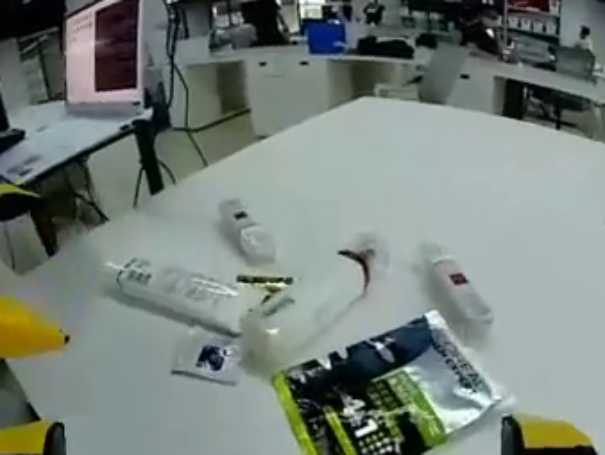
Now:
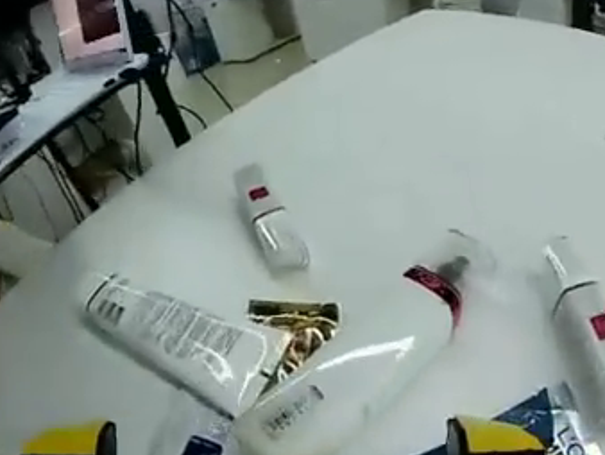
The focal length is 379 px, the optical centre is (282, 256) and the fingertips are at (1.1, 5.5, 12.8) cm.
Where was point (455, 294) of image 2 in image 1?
[366, 266]
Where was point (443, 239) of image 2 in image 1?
[357, 237]
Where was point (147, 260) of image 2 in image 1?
[153, 256]
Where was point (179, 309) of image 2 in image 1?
[191, 275]
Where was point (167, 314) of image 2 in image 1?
[183, 278]
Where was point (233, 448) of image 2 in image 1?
[235, 350]
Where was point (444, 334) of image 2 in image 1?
[360, 288]
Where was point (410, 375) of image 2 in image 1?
[342, 308]
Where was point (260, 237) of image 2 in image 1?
[242, 241]
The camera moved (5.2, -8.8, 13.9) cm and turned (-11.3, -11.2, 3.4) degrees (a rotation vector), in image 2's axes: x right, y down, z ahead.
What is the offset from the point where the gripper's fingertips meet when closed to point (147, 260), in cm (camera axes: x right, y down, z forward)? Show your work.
Same point in image 1: (153, 256)
Lens distortion: small
Corrected for the turn = (153, 256) rotated by (11.3, 11.2, -3.4) degrees = (228, 187)
Shift in x = 228 - 147 = 81 px
Pixels from centre = 228 - 282 = -54 px
Depth = (focal length * move right - pixels from centre * move ahead) / shift = (379 * 5.2 - (-54) * 13.9) / 81 = (1970.8 - (-750.6)) / 81 = 2721.4 / 81 = 33.6 cm
Right of the camera: about -12.5 cm
Down from the camera: about 0.4 cm
Offset = (right, down, depth) - fingertips = (-12.5, 0.4, 33.6) - (1.1, 5.5, 12.8) = (-13.6, -5.1, 20.8) cm
Would the fingertips close on that exact spot? no
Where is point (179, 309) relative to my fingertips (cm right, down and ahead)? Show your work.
Same point in image 1: (191, 275)
Lens distortion: small
Corrected for the turn = (191, 275) rotated by (11.3, 11.2, -3.4) degrees = (266, 203)
Shift in y = 203 - 309 = -106 px
Pixels from centre = 203 - 256 = -53 px
Depth = (focal length * move down - pixels from centre * move ahead) / shift = (379 * (-8.8) - (-53) * 13.9) / (-106) = (-3335.2 - (-736.7)) / (-106) = -2598.5 / (-106) = 24.5 cm
Right of the camera: about -6.8 cm
Down from the camera: about 3.5 cm
Offset = (right, down, depth) - fingertips = (-6.8, 3.5, 24.5) - (1.1, 5.5, 12.8) = (-7.9, -2.0, 11.7) cm
Would the fingertips close on that exact spot? no
